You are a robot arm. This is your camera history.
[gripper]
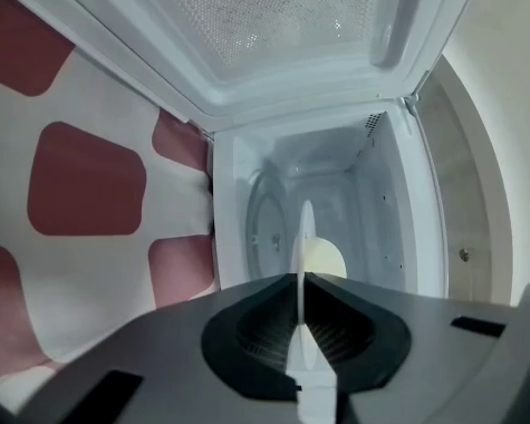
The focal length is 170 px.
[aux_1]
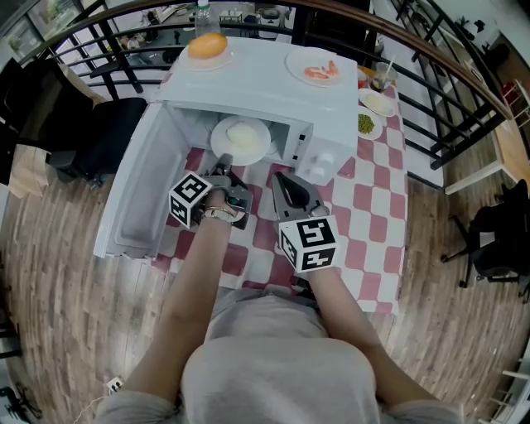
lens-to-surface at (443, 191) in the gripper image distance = 11 centimeters
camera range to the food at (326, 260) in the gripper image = 15 centimeters
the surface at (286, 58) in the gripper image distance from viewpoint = 10 centimeters
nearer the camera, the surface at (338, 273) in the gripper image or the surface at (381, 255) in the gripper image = the surface at (338, 273) in the gripper image
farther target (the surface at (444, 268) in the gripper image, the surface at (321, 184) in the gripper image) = the surface at (321, 184) in the gripper image
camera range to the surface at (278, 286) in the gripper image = 10 centimeters
